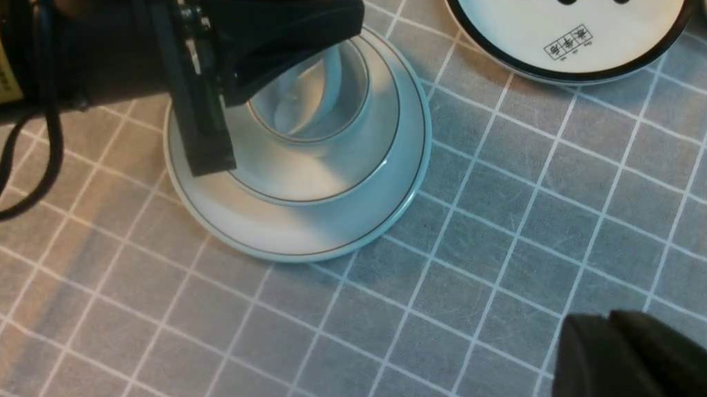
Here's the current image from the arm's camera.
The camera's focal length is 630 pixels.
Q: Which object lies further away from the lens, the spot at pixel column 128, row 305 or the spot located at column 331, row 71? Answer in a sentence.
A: As for the spot at pixel column 128, row 305 and the spot located at column 331, row 71, the farther away is the spot at pixel column 128, row 305.
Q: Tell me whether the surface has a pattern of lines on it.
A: Yes, it does.
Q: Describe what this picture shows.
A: A dark gripper reaches over a stack of pale, round dishes on a grey surface with a grid of white lines, with another dark-rimmed white round item at the top right.
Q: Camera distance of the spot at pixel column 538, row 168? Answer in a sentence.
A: Measured from the camera, the spot at pixel column 538, row 168 is 0.44 meters away.
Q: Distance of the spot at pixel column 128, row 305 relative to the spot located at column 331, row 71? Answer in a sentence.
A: The distance of the spot located at column 331, row 71 from the spot at pixel column 128, row 305 is about 0.21 meters.
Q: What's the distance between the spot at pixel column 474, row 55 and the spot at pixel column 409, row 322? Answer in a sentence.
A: The direct distance between the spot at pixel column 474, row 55 and the spot at pixel column 409, row 322 works out to 0.20 meters.
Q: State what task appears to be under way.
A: The gripper seems to be handling or stacking dishes on a table.
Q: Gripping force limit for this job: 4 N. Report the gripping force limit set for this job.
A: The gripping force limit is 4 N.
